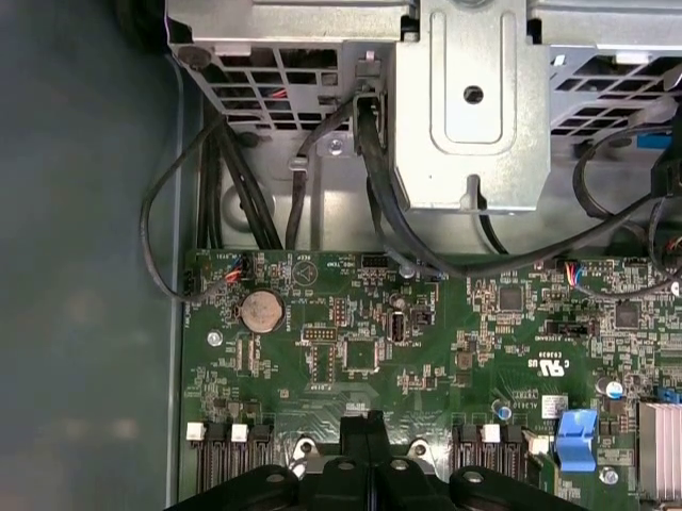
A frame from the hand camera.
Could you estimate how far the spot at (118, 228) is from the camera in millimetres?
approximately 155 mm
How long would a straight line from the spot at (413, 475) to the spot at (434, 351) be in millimetres?
approximately 110 mm
Which of the spot at (622, 345) and the spot at (413, 475) is at the greater distance from the camera?
the spot at (622, 345)
Compute the depth of the spot at (434, 351) in camera coordinates. Use millimetres.
approximately 208 mm
Say the depth of the spot at (342, 344). Use millimetres.
approximately 209 mm
Straight-line distance, the spot at (342, 344) to the spot at (215, 148) in millimetres?
approximately 123 mm
the spot at (481, 299) further than 95 mm from cam
Reply YES or NO.
YES
